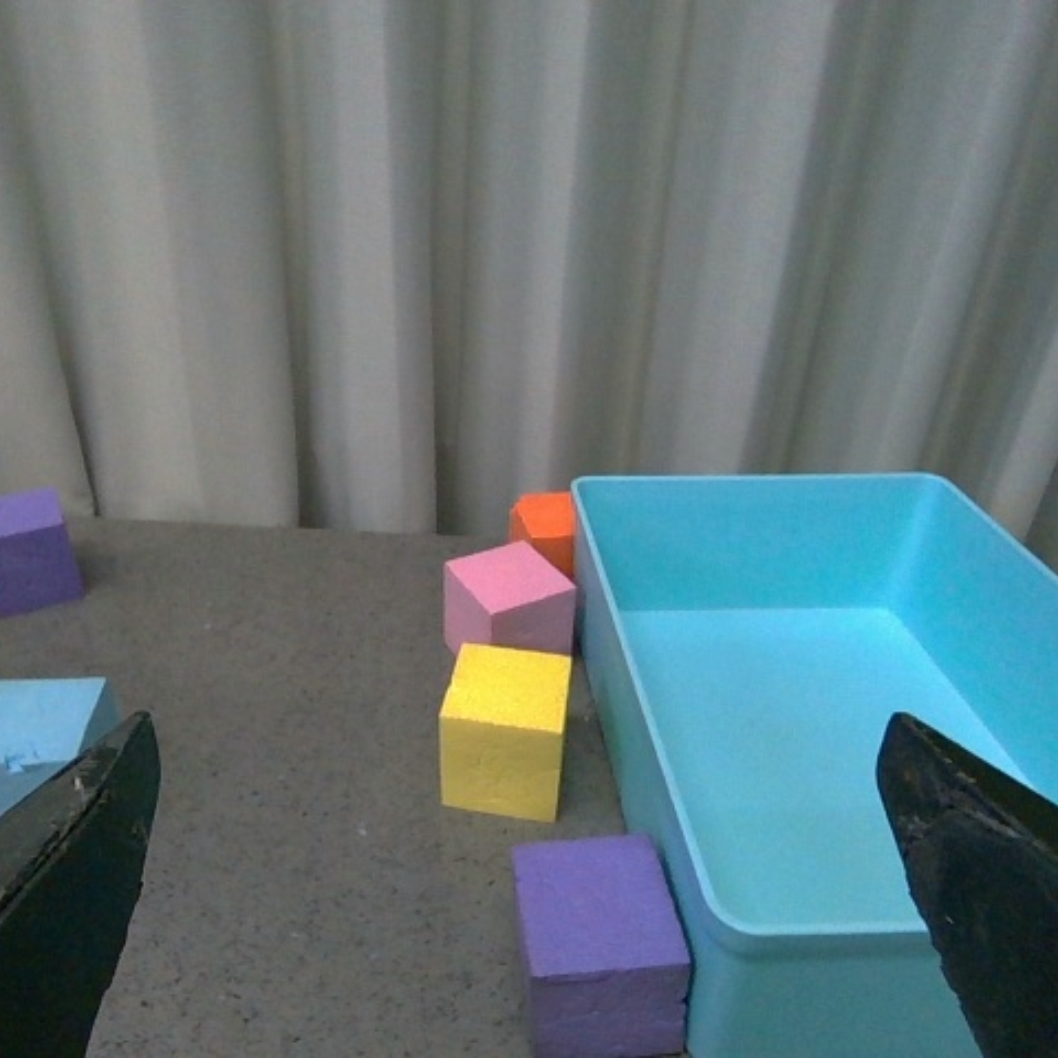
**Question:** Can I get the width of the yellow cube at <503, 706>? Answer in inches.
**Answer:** 2.3 inches

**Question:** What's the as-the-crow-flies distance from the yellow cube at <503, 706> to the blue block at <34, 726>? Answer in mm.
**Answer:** 225 millimetres

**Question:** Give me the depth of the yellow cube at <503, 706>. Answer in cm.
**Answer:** 42.3 centimetres

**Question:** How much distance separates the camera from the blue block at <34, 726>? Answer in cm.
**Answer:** 41.7 centimetres

